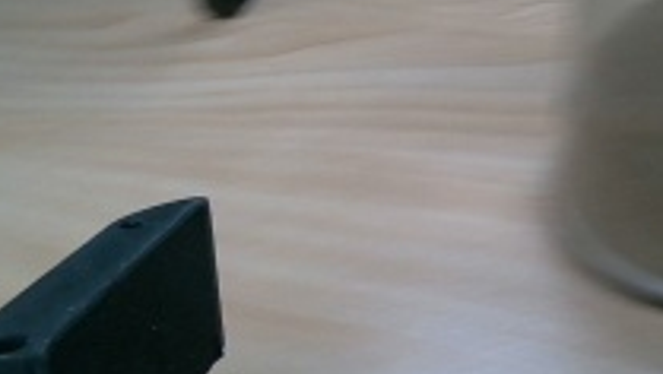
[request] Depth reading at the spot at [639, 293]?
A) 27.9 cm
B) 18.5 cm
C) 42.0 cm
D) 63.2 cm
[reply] B
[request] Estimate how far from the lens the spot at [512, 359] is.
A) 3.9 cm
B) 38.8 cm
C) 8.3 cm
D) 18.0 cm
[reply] D
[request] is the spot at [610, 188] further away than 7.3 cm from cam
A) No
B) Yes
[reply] B
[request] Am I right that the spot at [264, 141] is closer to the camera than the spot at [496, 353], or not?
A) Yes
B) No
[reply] B
